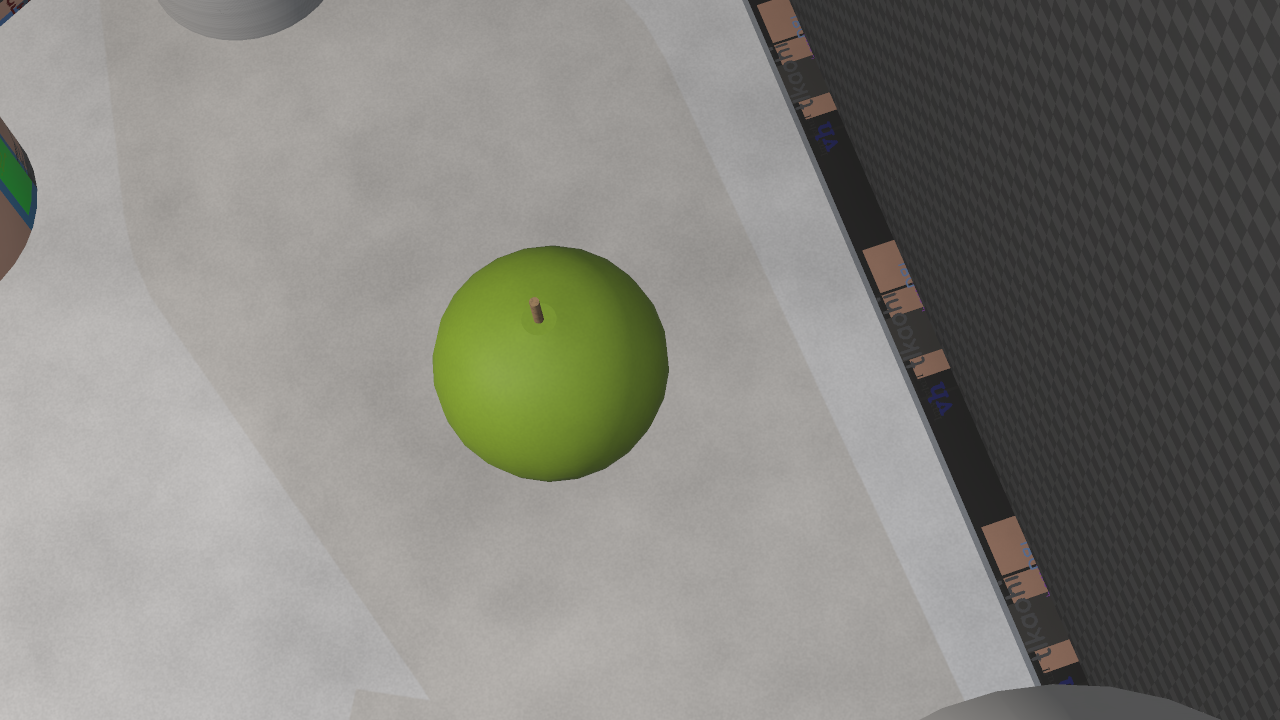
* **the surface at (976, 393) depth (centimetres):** 130.0
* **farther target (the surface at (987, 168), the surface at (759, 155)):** surface at (987, 168)
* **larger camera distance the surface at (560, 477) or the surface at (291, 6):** surface at (291, 6)
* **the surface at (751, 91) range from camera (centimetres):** 57.4
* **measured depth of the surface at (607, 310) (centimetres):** 49.3
